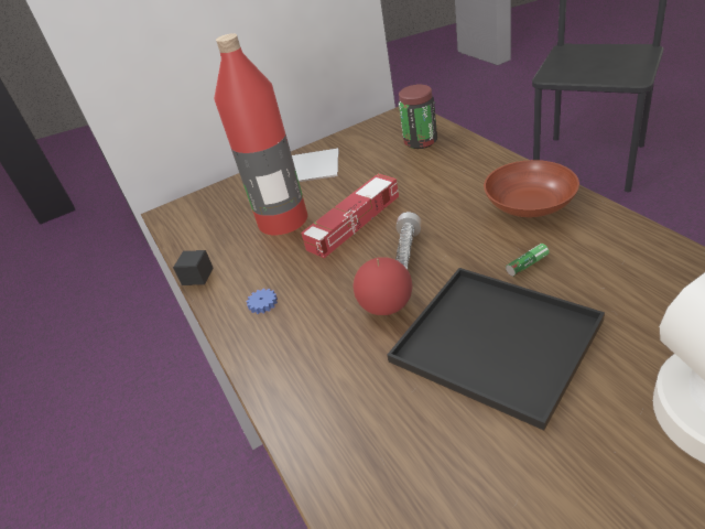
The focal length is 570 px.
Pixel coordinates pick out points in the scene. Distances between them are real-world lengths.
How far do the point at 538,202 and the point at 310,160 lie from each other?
0.458m

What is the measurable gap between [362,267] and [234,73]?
1.085 ft

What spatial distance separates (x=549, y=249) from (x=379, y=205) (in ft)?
0.931

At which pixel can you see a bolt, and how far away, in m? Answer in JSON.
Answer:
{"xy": [408, 233], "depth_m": 0.857}

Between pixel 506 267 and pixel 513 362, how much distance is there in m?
0.162

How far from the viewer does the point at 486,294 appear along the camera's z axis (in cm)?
76.1

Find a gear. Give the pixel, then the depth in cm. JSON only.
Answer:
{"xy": [261, 301], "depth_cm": 82.2}

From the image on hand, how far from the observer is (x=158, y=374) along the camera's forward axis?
2.036 m

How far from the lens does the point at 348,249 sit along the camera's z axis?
89.6 cm

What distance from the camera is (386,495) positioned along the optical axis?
57.3cm

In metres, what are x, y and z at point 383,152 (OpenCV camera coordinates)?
(0.061, -0.218, 1.117)

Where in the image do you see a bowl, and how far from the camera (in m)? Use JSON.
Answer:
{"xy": [531, 187], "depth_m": 0.929}

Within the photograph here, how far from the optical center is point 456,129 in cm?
113.8

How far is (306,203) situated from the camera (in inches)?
40.27

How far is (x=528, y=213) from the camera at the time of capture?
2.747 ft

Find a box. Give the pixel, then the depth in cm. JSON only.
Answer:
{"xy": [349, 215], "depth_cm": 90.3}

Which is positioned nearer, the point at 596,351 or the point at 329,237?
the point at 596,351

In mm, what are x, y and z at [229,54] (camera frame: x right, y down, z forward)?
(-170, -291, 802)

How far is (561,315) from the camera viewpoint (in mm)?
709
